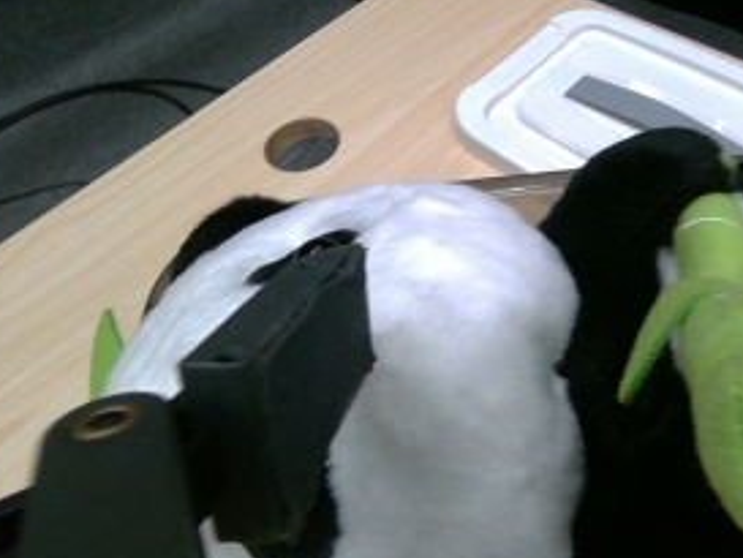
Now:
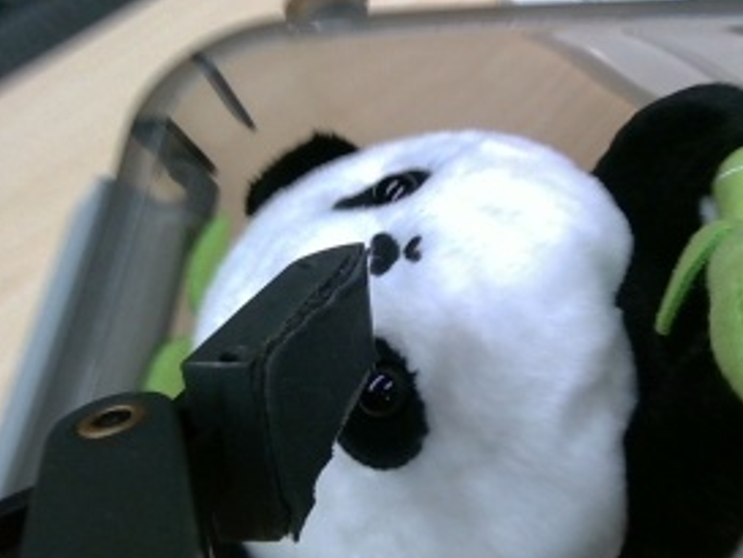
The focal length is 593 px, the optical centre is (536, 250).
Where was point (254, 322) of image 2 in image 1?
on the gripper
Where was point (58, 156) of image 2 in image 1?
[58, 301]
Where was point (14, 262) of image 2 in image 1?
[17, 406]
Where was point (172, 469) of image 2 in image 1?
on the gripper
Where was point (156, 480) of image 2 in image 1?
on the gripper
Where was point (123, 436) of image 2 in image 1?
on the gripper
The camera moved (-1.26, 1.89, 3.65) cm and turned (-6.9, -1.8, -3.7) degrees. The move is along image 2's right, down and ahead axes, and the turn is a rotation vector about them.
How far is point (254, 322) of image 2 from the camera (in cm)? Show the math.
Same point in image 1: it moves with the camera, so can't triangulate
Depth ≈ 7.2 cm
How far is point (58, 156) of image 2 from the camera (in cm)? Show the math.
Same point in image 1: (58, 301)
Lens distortion: small
Corrected for the turn = (58, 301) rotated by (6.9, 1.8, 3.7) degrees = (88, 200)
Shift in y = 200 - 156 = 44 px
Pixels from centre = 200 - 250 = -50 px
Depth = (focal length × move down - pixels from centre × move ahead) / shift = (593 × 1.89 - (-50) × 3.65) / 44 = (1120.77 - (-182.5)) / 44 = 1303.27 / 44 = 29.6 cm
